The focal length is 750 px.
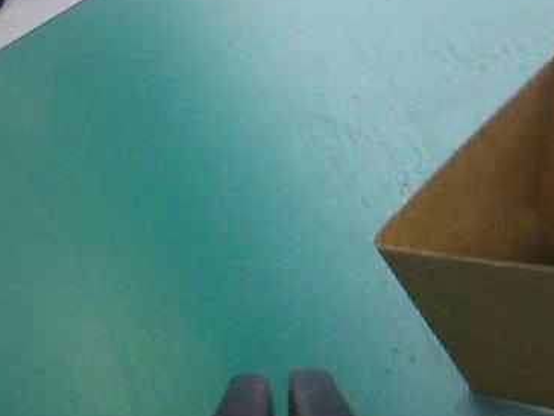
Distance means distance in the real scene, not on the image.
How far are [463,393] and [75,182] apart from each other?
1.151 ft

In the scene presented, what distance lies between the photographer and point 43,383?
53.8cm

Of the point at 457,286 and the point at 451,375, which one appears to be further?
the point at 451,375

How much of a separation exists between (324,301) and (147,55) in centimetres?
28.8

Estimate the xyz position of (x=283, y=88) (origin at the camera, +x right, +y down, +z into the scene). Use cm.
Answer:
(0.5, -9.2, 58.2)

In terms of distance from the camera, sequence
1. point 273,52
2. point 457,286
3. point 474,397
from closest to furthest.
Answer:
1. point 457,286
2. point 474,397
3. point 273,52

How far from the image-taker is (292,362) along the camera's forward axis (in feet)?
1.574

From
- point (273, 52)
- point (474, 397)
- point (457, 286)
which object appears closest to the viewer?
point (457, 286)

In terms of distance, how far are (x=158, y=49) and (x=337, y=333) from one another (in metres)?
0.310

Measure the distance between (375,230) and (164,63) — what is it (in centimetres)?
25.3

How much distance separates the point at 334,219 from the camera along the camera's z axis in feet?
1.690

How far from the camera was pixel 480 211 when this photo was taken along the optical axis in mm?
377

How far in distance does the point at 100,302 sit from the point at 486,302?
31.9cm

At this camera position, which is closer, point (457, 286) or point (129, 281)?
point (457, 286)

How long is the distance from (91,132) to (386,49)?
0.252 metres

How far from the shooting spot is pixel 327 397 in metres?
0.105

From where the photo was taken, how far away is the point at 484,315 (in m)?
0.334

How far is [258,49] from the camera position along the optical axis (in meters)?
0.609

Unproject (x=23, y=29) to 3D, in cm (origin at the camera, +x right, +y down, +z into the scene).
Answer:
(-73.4, -51.7, 219.8)

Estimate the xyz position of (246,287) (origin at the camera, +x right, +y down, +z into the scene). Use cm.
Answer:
(-2.1, 5.5, 51.5)

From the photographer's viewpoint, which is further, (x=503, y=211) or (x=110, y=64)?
(x=110, y=64)

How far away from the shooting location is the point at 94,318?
54.7cm

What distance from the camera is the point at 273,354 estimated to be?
48.6 centimetres
